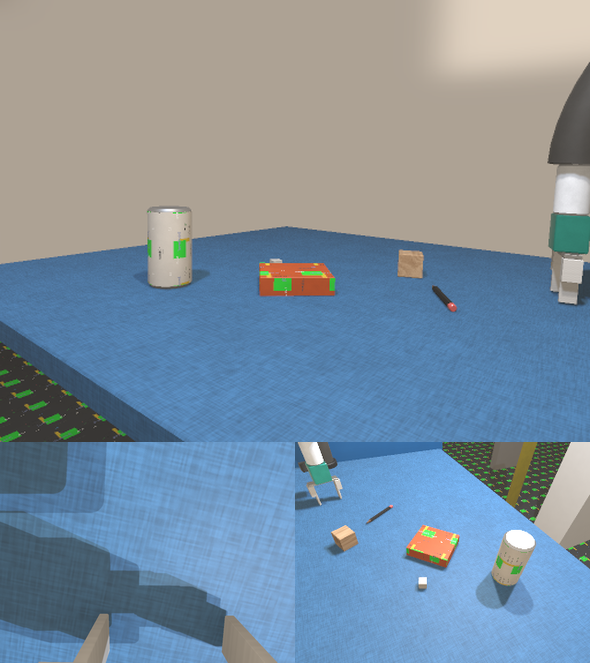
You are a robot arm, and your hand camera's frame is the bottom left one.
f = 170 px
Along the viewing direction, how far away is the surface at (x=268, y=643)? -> About 9.6 cm
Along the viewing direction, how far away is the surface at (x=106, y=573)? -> About 8.9 cm
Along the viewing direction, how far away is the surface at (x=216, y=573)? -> About 8.9 cm
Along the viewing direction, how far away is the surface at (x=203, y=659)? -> About 9.8 cm
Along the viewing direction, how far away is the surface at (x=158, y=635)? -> About 9.5 cm
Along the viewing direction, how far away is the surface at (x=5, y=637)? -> About 9.5 cm
